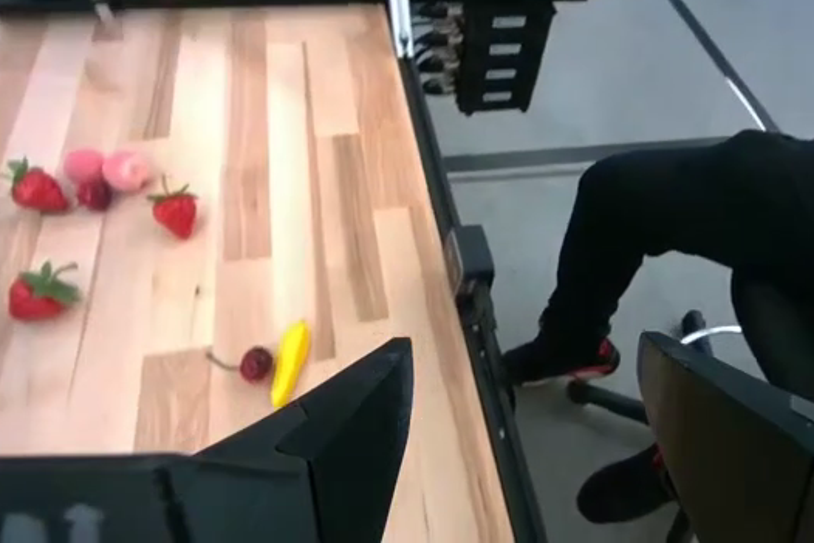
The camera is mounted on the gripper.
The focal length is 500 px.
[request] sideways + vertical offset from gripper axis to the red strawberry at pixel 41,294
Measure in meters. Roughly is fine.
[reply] You'd move 0.32 m to the left and 0.08 m down.
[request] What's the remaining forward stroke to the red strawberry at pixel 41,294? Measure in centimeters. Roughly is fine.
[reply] Roughly 22 cm ahead of the tips.
